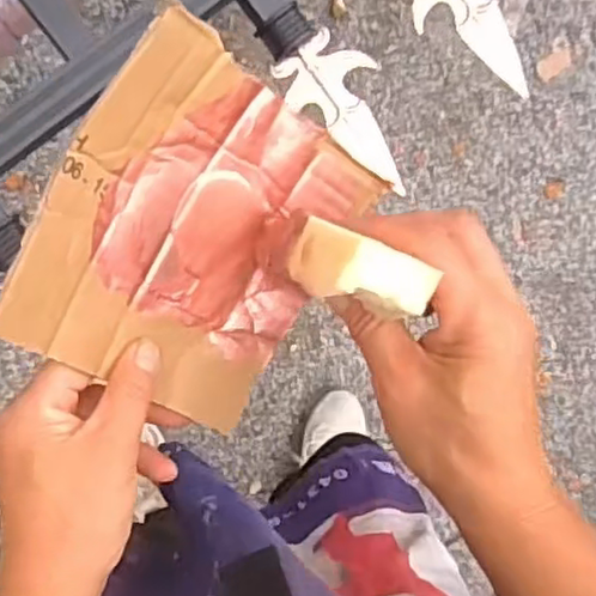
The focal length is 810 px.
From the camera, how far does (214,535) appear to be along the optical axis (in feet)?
1.61

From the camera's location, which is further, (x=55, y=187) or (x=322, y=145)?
(x=322, y=145)

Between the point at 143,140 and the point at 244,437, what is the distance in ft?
2.93

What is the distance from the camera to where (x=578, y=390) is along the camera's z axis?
1.33 m

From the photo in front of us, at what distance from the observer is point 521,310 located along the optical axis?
0.35 m

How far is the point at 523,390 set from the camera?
1.137ft

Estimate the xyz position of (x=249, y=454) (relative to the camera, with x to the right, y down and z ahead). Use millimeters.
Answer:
(-77, 233, 1200)

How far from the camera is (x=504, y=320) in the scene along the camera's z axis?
1.120ft

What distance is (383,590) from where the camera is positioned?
53.3 cm

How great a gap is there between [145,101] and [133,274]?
0.08 metres

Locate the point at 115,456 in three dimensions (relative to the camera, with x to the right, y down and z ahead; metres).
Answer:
(-0.080, 0.069, 0.342)

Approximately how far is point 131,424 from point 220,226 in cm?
10.3

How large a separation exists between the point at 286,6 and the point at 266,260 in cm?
29.6

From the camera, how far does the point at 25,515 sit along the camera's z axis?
321mm

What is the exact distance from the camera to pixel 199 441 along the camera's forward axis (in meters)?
1.19

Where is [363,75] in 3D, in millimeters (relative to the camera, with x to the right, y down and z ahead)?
(92, -338, 1252)

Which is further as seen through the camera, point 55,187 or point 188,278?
point 188,278

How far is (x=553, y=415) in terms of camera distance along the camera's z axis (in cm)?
133.3

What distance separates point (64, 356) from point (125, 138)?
0.10 metres

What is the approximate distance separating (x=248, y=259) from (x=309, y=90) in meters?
0.28
